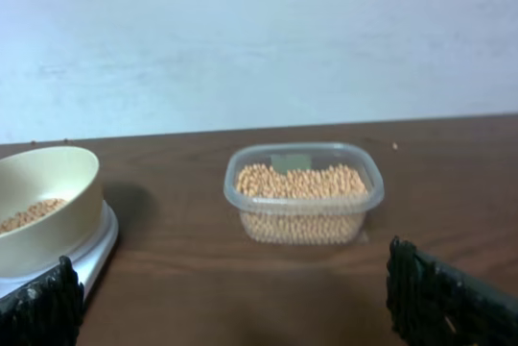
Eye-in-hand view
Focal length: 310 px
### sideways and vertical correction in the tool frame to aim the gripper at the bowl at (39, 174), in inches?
It's 9 in left and 4 in down.

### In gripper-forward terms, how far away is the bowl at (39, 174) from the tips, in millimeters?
Still 275 mm.

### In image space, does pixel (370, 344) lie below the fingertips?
Yes.

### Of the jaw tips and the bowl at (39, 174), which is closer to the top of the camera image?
The bowl at (39, 174) is closer to the top edge than the jaw tips.

